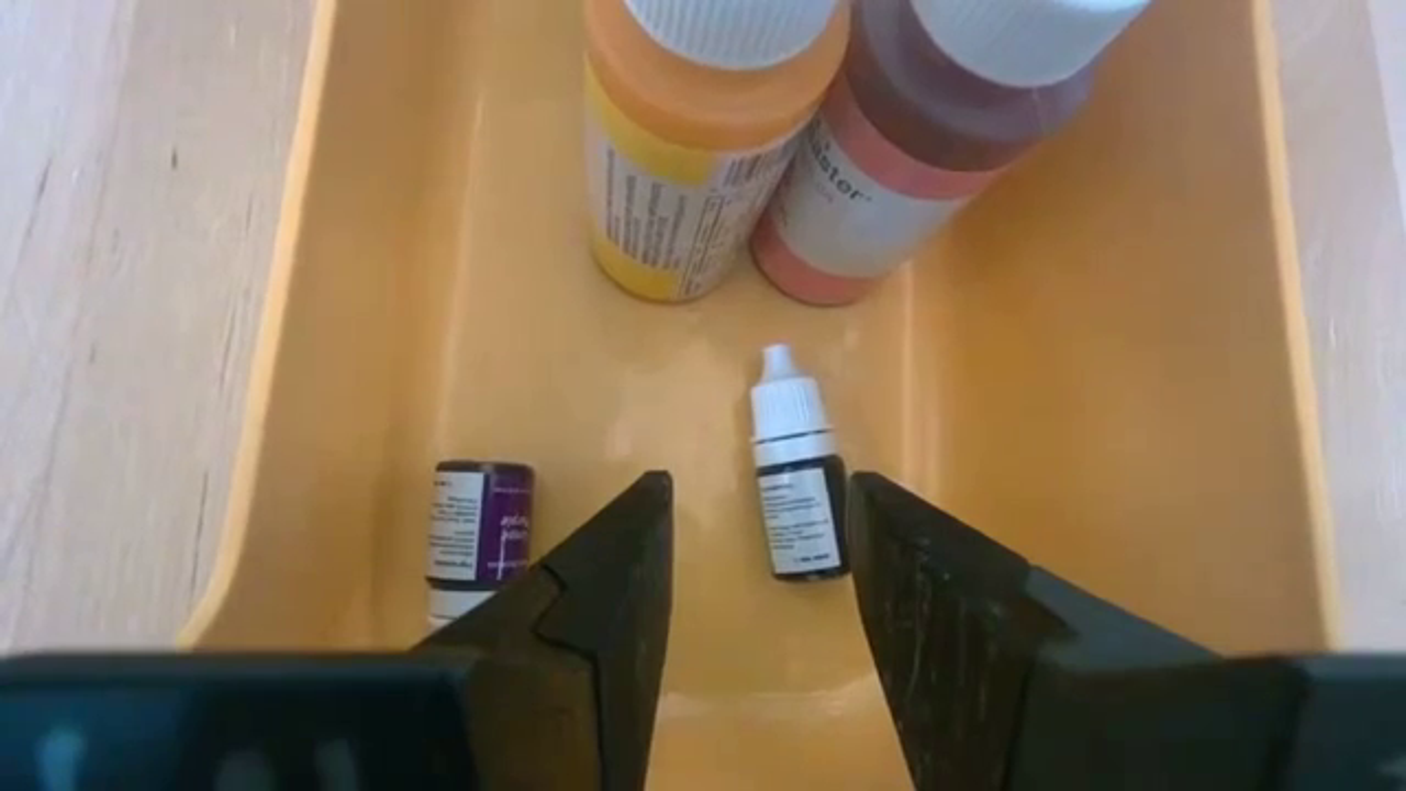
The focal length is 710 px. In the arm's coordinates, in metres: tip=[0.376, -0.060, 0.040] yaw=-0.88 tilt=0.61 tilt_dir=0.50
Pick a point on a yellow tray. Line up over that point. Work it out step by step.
Yellow tray: at (1062, 374)
Where the gripper would land: (725, 531)
Error right in the image ≈ 0.063 m
Error up in the image ≈ 0.029 m
Image right, in the arm's axes = (cos(yaw), sin(yaw)) = (cos(-0.88), sin(-0.88)) = (0.637, -0.771)
Image up, in the arm's axes = (-sin(yaw), cos(yaw)) = (0.771, 0.637)
Move = error right × image right + error up × image up = 0.063 × (0.637, -0.771) + 0.029 × (0.771, 0.637) = (0.062, -0.030) m
Target = tip + move = (0.376, -0.060) + (0.062, -0.030) = (0.438, -0.090) m
Distance to move = √(0.062² + (-0.030)²) = 0.069 m
Lined up before the move (within 0.02 m)? 0.069 ≥ 0.02, so no
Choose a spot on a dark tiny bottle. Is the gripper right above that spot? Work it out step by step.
Dark tiny bottle: at (798, 460)
Where the gripper would land: (725, 531)
Error right in the image ≈ 0.014 m
Error up in the image ≈ 0.014 m
Image right, in the arm's axes = (cos(yaw), sin(yaw)) = (cos(-0.88), sin(-0.88)) = (0.637, -0.771)
Image up, in the arm's axes = (-sin(yaw), cos(yaw)) = (0.771, 0.637)
Move = error right × image right + error up × image up = 0.014 × (0.637, -0.771) + 0.014 × (0.771, 0.637) = (0.020, -0.002) m
Target = tip + move = (0.376, -0.060) + (0.020, -0.002) = (0.396, -0.062) m
Distance to move = √(0.020² + (-0.002)²) = 0.02010 m
Lined up (within 0.02 m)? 0.02010 ≥ 0.02, so no
